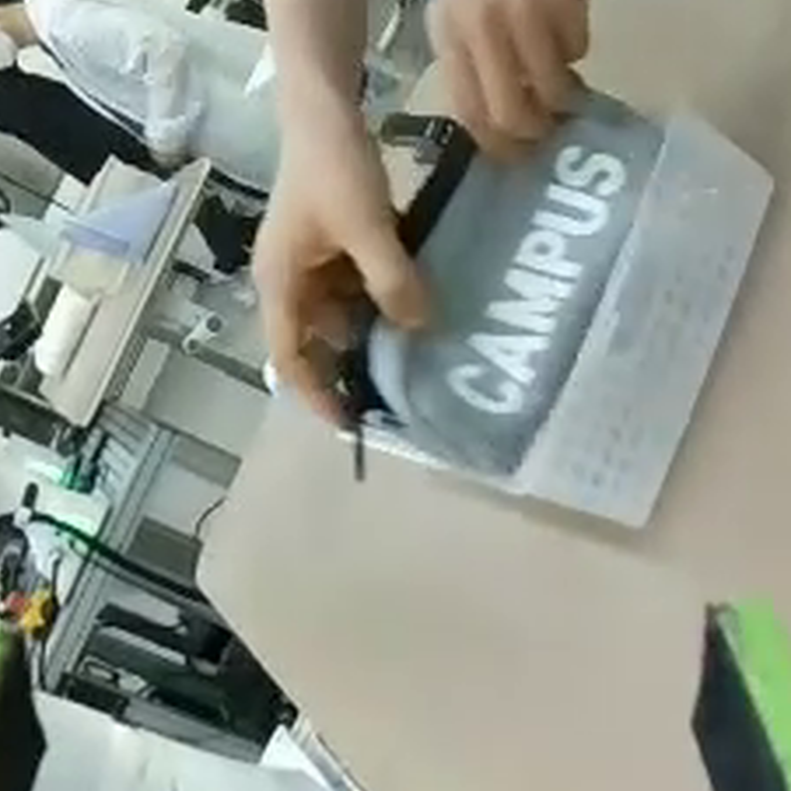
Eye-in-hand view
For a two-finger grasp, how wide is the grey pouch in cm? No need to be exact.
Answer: 16 cm.
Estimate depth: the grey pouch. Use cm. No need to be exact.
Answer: 60 cm.
